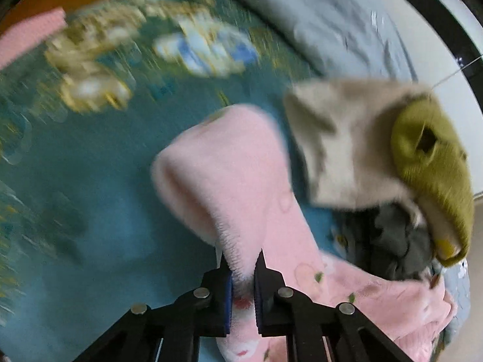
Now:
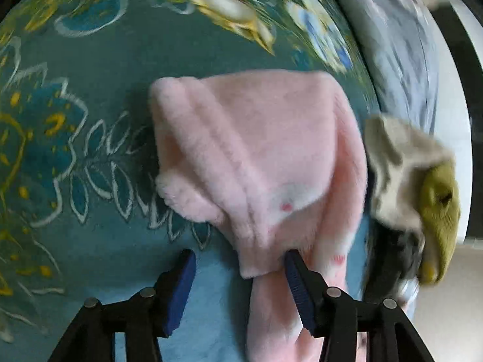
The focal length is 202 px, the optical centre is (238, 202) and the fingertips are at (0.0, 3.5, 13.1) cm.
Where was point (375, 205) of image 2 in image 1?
[315, 192]
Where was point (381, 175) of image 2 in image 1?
[312, 155]
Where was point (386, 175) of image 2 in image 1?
[318, 151]
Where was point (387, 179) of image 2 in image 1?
[321, 155]
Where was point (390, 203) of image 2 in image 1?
[339, 181]
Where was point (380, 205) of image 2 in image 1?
[319, 189]
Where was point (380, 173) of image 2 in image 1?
[311, 152]
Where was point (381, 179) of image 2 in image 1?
[314, 158]
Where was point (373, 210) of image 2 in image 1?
[313, 199]
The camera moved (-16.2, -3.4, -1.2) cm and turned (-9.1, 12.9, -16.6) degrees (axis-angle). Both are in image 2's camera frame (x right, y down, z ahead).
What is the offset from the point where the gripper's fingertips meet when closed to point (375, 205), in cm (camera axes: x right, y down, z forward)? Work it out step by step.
Match in image 1: (315, 192)
Lens distortion: too large to triangulate
Estimated depth ≈ 25.1 cm
Right of the camera ≈ 20.6 cm
Down from the camera ≈ 0.4 cm
From the fingertips = (right, down, depth) - fingertips = (20.6, 0.4, 25.1) - (0.0, 3.5, 13.1) = (20.6, -3.1, 12.0) cm
Is that point where the fingertips would close? no
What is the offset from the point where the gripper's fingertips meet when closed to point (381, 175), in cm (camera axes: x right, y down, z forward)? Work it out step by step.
Match in image 1: (312, 155)
Lens distortion: too large to triangulate
Estimated depth ≈ 25.1 cm
Right of the camera ≈ 21.9 cm
Down from the camera ≈ -4.2 cm
From the fingertips = (right, down, depth) - fingertips = (21.9, -4.2, 25.1) - (0.0, 3.5, 13.1) = (21.9, -7.7, 12.0) cm
Is that point where the fingertips would close? no
